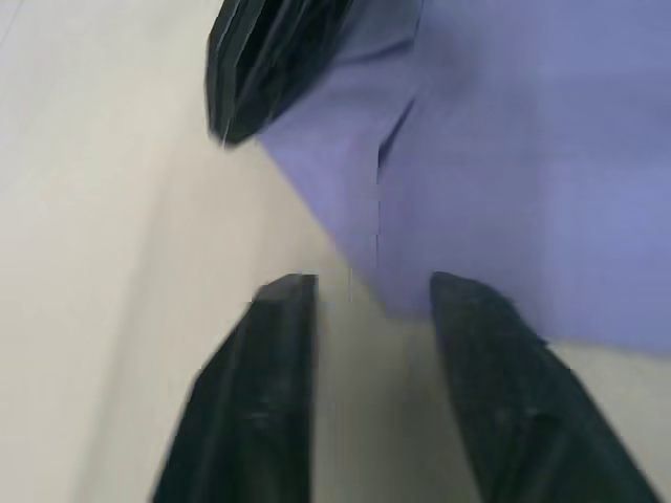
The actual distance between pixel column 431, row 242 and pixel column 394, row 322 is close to 0.023 meters.
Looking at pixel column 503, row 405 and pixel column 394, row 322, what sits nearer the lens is pixel column 503, row 405.
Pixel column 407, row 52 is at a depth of 0.128 meters.
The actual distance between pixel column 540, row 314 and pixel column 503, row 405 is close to 0.040 meters.
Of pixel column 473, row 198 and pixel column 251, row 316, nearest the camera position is pixel column 251, row 316.
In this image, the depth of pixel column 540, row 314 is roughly 0.094 meters.
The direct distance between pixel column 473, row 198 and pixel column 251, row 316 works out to 0.066 meters.
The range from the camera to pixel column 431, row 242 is 0.106 meters.
